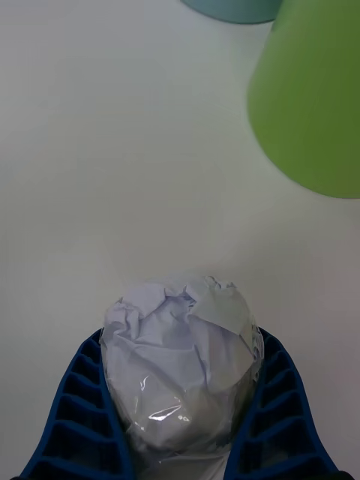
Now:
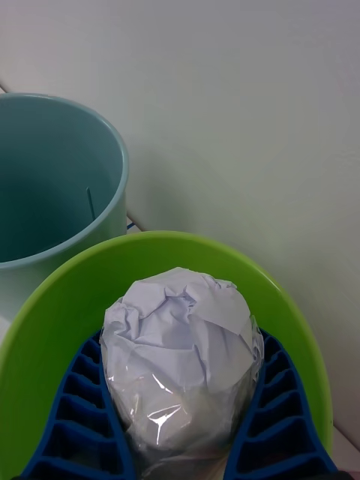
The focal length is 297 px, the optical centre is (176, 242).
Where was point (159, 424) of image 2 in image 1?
moved
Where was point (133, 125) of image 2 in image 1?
out of view
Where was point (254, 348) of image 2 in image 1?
on the gripper
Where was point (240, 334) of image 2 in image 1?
moved
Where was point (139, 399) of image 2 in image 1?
moved
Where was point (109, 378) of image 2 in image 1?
moved
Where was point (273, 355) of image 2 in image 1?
on the gripper
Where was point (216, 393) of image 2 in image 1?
moved
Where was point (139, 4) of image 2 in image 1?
out of view
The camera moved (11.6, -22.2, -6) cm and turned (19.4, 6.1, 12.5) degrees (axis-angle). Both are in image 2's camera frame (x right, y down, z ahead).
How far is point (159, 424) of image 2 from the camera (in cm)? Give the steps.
Match in image 1: it moved, so can't triangulate
Depth ≈ 8.4 cm
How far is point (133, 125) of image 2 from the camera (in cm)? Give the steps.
Match in image 1: out of view, so can't triangulate
Depth ≈ 33.3 cm
